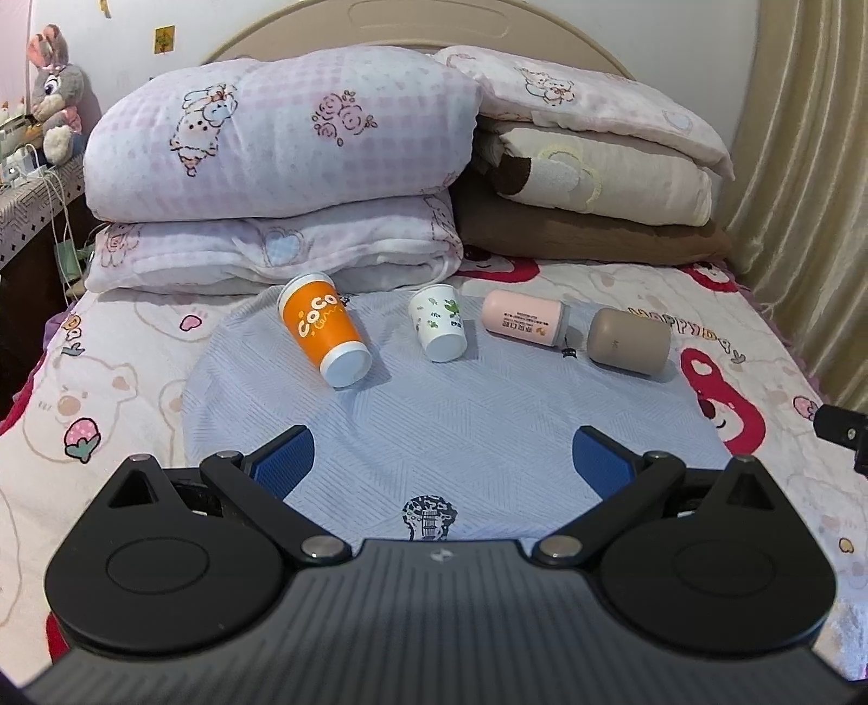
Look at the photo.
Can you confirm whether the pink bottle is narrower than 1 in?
Nope.
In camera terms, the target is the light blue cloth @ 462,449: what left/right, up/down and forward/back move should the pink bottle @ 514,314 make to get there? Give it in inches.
Left by 2.9 in / down by 5.7 in / back by 4.3 in.
